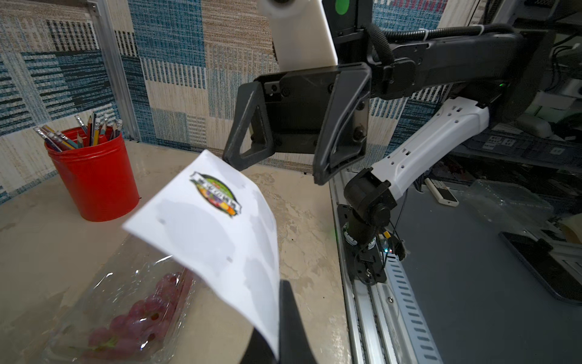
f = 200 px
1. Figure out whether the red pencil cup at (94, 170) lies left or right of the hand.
left
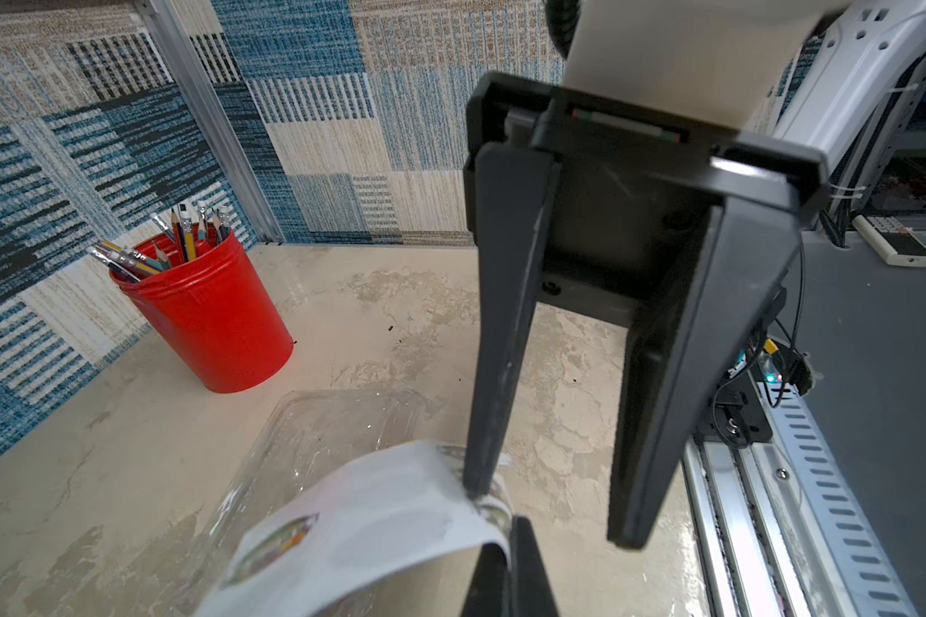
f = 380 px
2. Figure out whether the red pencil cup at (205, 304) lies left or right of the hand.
left
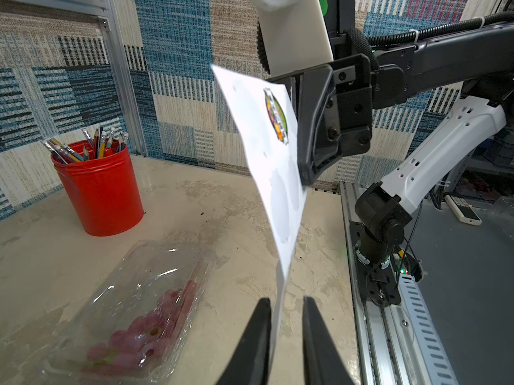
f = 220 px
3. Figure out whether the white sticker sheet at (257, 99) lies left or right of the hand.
left
